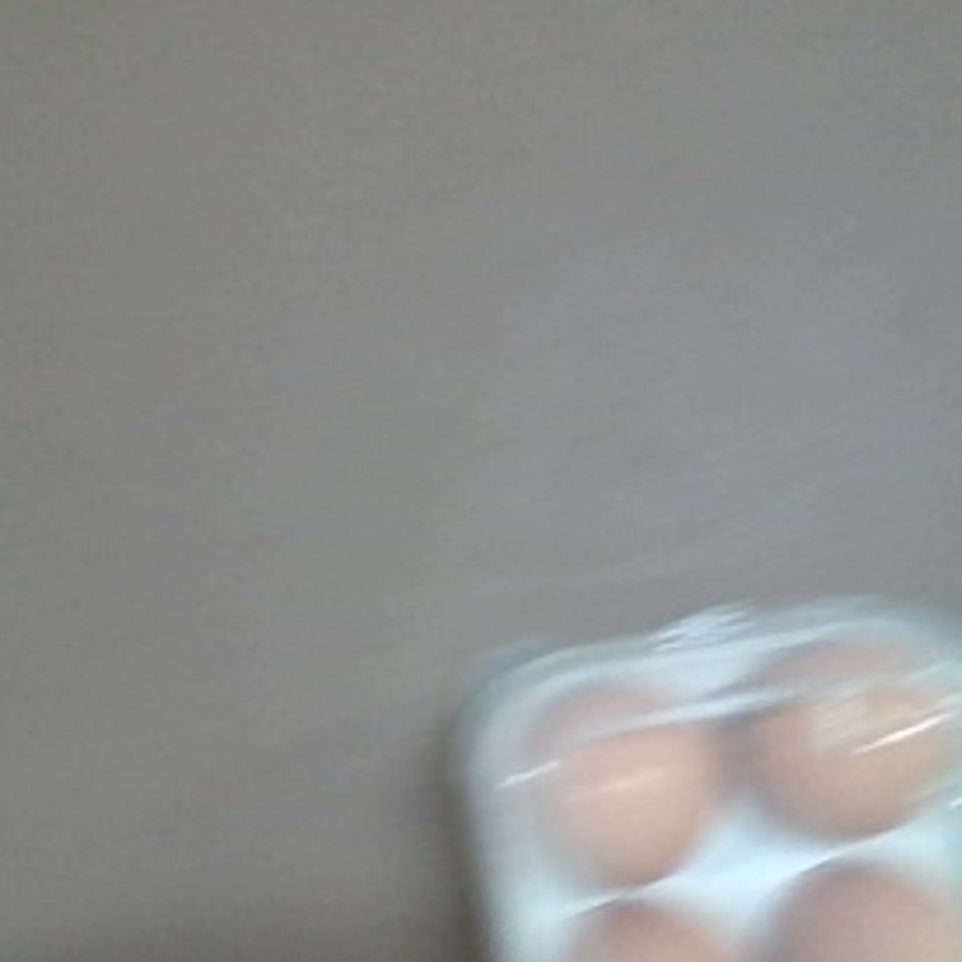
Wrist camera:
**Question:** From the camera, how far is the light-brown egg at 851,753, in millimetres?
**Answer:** 254 millimetres

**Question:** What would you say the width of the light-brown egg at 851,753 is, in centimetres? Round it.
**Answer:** 4 centimetres

